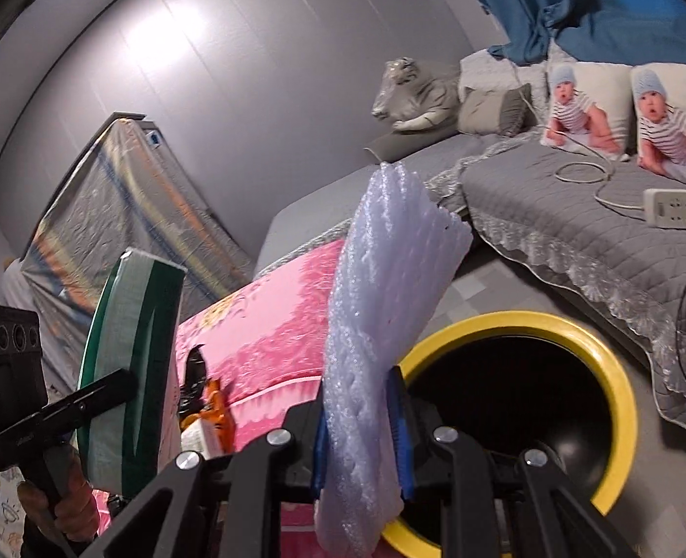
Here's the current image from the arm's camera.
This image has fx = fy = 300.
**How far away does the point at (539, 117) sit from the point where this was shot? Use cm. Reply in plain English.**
The depth of the point at (539, 117) is 103.4 centimetres.

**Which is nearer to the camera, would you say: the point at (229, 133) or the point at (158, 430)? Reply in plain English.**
Of the point at (229, 133) and the point at (158, 430), the one in front from the camera's view is the point at (158, 430).

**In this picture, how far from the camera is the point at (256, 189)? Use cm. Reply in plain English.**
The point at (256, 189) lies at roughly 198.0 centimetres from the camera.

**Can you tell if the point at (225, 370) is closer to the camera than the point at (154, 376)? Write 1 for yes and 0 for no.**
0

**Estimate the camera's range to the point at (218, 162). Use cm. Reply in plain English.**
The scene depth at the point at (218, 162) is 184.6 centimetres.

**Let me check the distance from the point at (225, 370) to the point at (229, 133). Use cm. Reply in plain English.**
The point at (229, 133) lies at a distance from the point at (225, 370) of about 183.6 centimetres.

